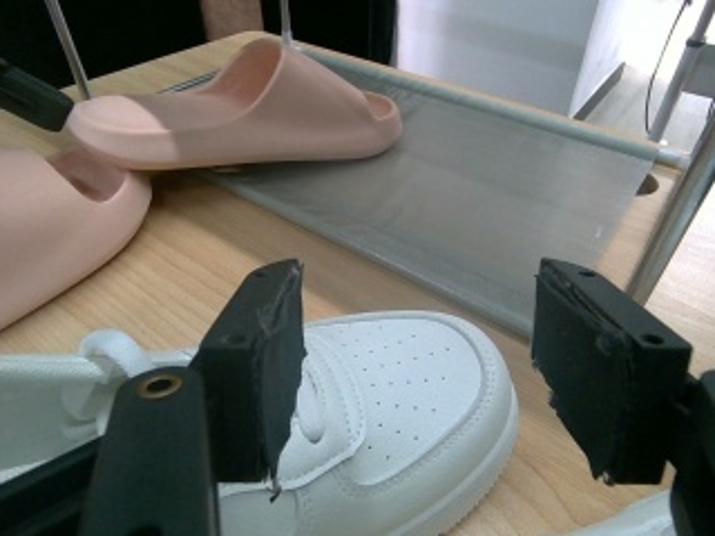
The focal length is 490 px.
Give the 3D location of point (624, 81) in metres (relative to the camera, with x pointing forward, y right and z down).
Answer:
(2.101, 1.190, -0.831)

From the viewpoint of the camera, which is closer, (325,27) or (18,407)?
(18,407)

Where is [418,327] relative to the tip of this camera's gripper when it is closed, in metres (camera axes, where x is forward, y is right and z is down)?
(0.095, 0.013, 0.019)

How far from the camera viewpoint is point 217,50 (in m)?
0.625

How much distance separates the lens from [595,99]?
1.894 m

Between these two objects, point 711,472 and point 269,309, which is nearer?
point 711,472

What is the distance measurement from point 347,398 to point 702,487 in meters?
0.120

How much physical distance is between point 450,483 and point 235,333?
13.2 centimetres

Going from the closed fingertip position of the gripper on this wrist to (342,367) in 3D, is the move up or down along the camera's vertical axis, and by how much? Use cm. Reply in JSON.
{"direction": "down", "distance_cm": 3.1}

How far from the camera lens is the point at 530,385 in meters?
0.250

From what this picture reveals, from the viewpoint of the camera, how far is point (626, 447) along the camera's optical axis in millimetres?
72

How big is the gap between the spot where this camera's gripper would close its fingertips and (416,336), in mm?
94

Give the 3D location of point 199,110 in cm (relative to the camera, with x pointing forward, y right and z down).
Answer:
(37.1, -11.9, -11.9)

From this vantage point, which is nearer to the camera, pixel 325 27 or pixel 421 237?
pixel 421 237

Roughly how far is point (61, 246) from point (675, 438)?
12.36 inches

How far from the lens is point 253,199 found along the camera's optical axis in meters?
0.372

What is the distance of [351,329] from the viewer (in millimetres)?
208

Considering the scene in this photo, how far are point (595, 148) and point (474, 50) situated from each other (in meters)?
1.476

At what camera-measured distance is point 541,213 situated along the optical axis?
14.04 inches

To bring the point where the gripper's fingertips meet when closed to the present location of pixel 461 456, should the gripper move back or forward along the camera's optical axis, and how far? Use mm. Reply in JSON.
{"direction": "forward", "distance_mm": 63}

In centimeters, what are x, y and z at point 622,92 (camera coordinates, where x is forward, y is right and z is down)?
(202.8, 113.8, -75.4)

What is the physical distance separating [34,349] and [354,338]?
19.2cm

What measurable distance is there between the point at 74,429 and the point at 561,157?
39.8 cm

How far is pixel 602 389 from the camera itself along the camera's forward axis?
75mm

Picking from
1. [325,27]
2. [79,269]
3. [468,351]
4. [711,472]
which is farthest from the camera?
[325,27]

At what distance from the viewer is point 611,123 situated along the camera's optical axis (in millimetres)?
1824

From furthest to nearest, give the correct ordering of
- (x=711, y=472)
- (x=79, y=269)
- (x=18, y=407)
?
(x=79, y=269) → (x=18, y=407) → (x=711, y=472)
